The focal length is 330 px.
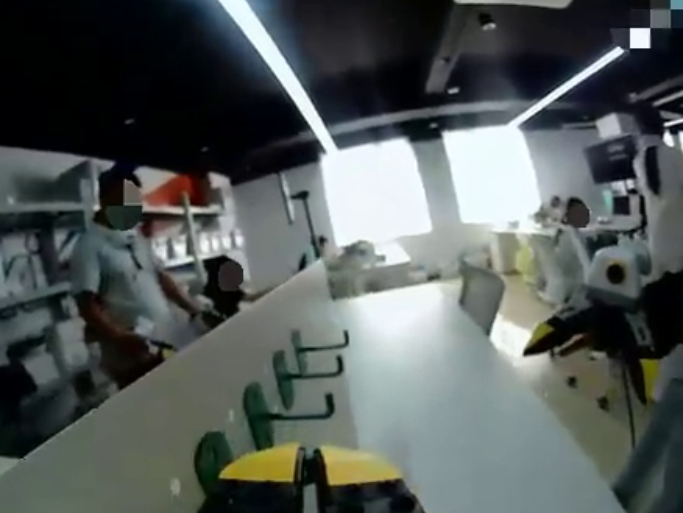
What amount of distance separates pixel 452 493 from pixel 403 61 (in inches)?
160.73

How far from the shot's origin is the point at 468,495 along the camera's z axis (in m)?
0.374

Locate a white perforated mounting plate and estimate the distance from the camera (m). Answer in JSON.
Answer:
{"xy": [95, 471], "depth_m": 0.052}

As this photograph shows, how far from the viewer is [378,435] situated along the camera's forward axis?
590 mm

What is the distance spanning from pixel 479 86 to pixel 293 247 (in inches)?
148.51

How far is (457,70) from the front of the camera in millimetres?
3661

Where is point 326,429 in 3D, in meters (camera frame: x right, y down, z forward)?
(-0.012, 0.170, 0.296)

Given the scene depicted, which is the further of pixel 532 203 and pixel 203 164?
pixel 532 203

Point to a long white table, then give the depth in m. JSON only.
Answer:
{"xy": [454, 407], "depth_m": 0.631}

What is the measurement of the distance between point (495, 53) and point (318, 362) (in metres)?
4.357

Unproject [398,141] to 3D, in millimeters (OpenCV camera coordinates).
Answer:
(1004, -1985, 5418)

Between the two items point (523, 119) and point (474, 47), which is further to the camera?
point (523, 119)

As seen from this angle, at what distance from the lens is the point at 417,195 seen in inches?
214.97

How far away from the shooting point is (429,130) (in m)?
5.349

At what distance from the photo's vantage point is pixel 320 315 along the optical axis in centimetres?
37.2

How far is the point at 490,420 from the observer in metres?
0.552

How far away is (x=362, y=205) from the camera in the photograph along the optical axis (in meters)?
5.481

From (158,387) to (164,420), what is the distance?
0.037 feet

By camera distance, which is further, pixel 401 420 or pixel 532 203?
pixel 532 203
